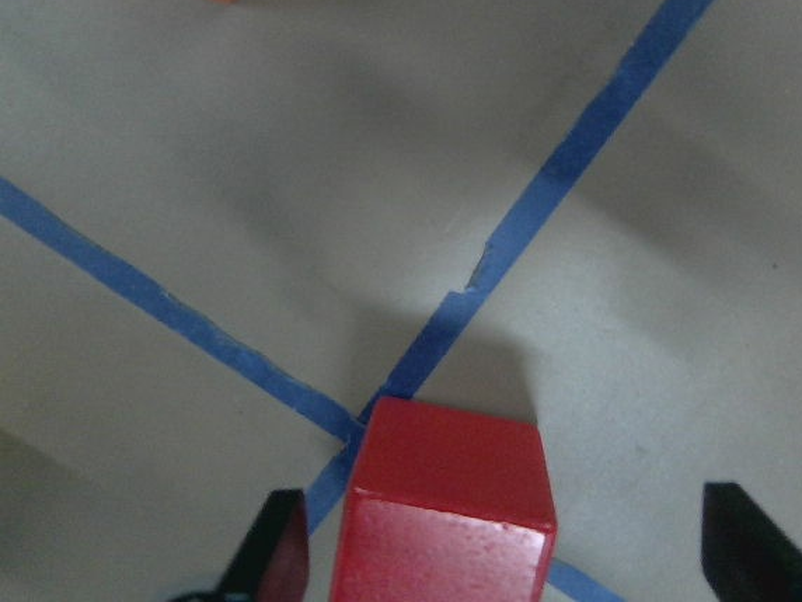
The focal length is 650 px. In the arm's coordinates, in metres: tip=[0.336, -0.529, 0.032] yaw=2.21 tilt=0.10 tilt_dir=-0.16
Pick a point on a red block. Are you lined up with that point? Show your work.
Red block: pixel (450, 521)
Going straight down, the gripper lands at: (499, 500)
Gap right in the image ≈ -0.011 m
Gap up in the image ≈ 0.002 m
Image right, in the arm's axes = (cos(yaw), sin(yaw)) = (cos(2.21), sin(2.21)) = (-0.597, 0.803)
Image up, in the arm's axes = (-sin(yaw), cos(yaw)) = (-0.803, -0.597)
Move = gap right × image right + gap up × image up = -0.011 × (-0.597, 0.803) + 0.002 × (-0.803, -0.597) = (0.005, -0.010) m
Target = tip + move = (0.336, -0.529) + (0.005, -0.010) = (0.341, -0.539) m
Distance to move = √(0.005² + (-0.010)²) = 0.011 m
Lined up (within 0.02 m)? 0.011 < 0.02, so yes
